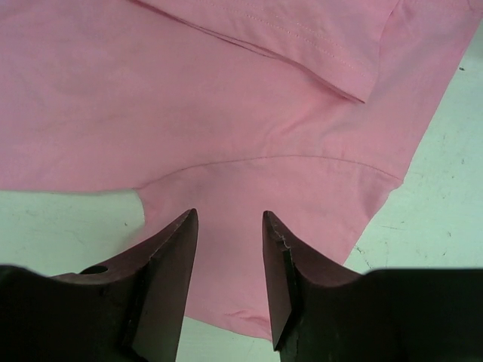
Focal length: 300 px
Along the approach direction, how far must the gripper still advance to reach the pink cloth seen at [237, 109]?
93 mm
